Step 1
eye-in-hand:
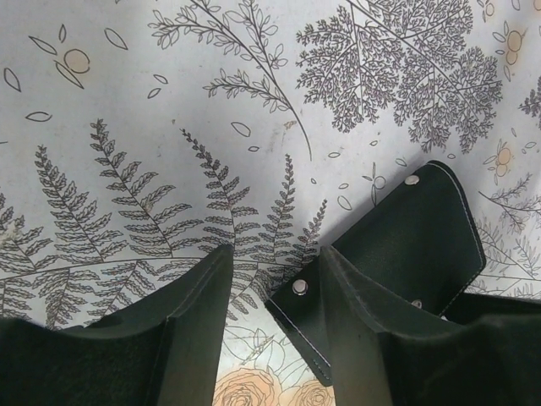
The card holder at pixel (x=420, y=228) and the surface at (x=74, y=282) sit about 146 mm from each other.
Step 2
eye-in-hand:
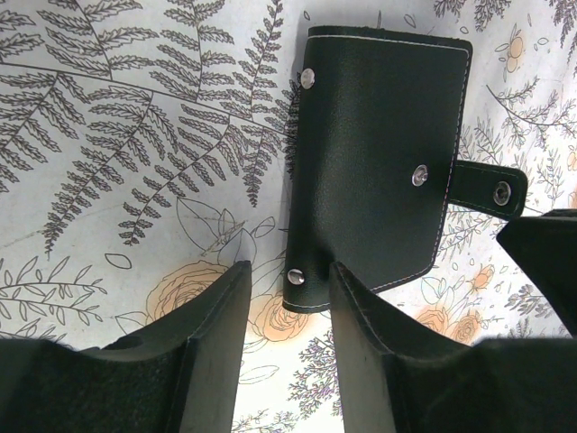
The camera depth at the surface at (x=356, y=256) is 157 mm.
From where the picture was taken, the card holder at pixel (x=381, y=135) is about 143 mm away.
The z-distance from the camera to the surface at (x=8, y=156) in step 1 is 117 mm.
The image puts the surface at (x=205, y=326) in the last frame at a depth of 85 mm.
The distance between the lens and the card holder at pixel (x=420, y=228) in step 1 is 167 mm.
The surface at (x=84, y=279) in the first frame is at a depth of 134 mm.
